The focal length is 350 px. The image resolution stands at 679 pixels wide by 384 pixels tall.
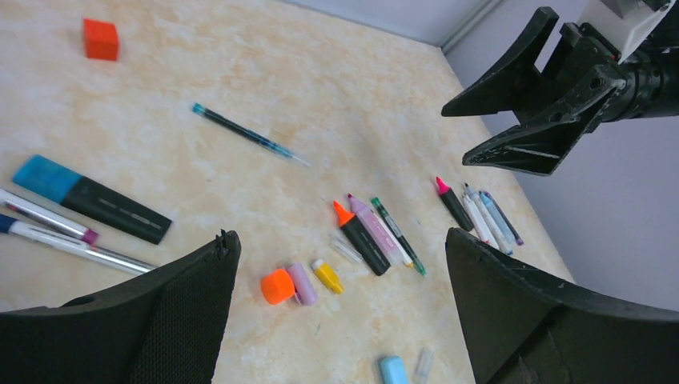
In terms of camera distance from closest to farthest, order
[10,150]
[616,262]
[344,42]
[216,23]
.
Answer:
[10,150], [216,23], [344,42], [616,262]

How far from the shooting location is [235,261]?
14.1 cm

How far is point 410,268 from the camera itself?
0.44 metres

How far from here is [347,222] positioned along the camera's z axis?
0.39 meters

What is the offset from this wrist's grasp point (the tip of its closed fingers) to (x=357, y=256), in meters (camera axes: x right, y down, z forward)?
(0.014, 0.054, 0.243)

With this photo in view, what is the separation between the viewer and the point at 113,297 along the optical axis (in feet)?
0.26

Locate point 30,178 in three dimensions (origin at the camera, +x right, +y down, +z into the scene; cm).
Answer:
(-22.2, -0.9, 24.2)

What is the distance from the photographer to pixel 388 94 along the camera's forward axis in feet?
1.98

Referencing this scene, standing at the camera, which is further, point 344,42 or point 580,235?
point 580,235

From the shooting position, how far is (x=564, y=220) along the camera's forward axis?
2.434 ft

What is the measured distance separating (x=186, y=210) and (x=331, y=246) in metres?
0.15

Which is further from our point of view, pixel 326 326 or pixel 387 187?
pixel 387 187

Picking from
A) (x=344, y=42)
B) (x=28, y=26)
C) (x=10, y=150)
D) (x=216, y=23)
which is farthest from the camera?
(x=344, y=42)

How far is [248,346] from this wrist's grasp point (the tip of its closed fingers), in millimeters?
194

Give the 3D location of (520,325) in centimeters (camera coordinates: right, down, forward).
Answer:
(4.4, 3.3, 8.6)

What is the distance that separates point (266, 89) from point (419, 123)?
29.8cm

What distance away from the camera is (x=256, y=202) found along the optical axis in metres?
0.36

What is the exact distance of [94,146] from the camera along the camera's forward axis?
11.43 inches

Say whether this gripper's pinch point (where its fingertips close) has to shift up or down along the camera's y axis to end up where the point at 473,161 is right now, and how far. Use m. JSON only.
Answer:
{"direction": "up", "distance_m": 0.047}

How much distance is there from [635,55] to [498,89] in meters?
0.11

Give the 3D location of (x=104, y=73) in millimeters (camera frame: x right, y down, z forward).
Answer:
(-229, -113, 325)

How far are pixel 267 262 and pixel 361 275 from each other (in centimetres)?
11.2

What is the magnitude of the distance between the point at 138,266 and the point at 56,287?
0.162ft

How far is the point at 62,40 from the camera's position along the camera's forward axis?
0.32 metres

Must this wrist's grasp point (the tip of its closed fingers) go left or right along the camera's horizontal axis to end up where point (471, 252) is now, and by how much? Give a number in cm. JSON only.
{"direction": "right", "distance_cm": 4.3}

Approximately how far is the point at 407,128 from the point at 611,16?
35.0 centimetres

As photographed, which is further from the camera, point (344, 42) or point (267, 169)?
point (344, 42)
